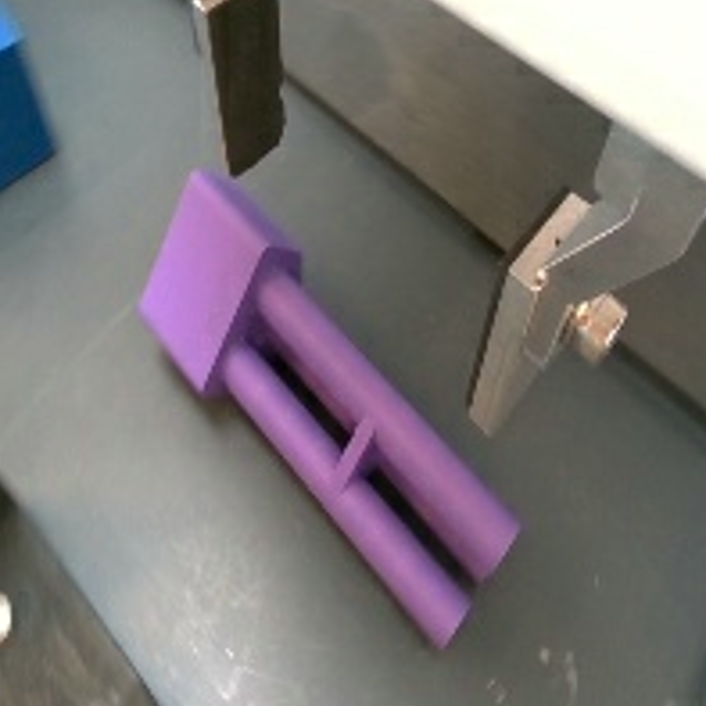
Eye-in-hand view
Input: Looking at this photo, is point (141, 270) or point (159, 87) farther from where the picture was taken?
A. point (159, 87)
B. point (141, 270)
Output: A. point (159, 87)
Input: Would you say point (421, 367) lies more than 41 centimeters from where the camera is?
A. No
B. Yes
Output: A. No
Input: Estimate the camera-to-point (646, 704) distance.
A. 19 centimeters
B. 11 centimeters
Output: A. 19 centimeters
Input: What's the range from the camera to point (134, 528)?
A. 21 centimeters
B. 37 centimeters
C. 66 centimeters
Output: A. 21 centimeters
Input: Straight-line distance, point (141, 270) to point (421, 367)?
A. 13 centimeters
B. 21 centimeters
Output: A. 13 centimeters
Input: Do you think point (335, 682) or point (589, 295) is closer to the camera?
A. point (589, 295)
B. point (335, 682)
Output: A. point (589, 295)
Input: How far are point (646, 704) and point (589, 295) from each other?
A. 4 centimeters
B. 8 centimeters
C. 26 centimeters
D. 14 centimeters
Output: D. 14 centimeters
